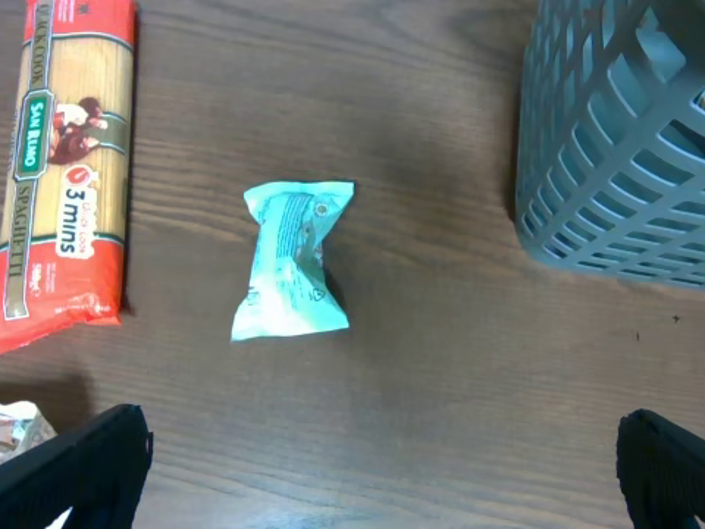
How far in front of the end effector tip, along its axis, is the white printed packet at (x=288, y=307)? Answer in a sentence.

The gripper's remaining advance to be level with the white printed packet at (x=288, y=307) is 20.7 cm.

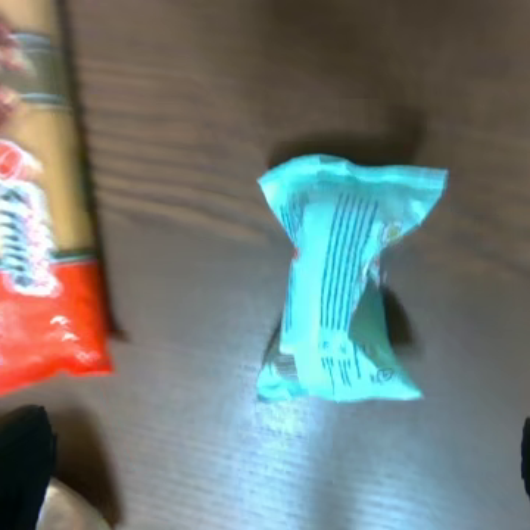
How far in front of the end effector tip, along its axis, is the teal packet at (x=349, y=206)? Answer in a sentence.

The gripper's remaining advance to be level with the teal packet at (x=349, y=206) is 12.5 cm.

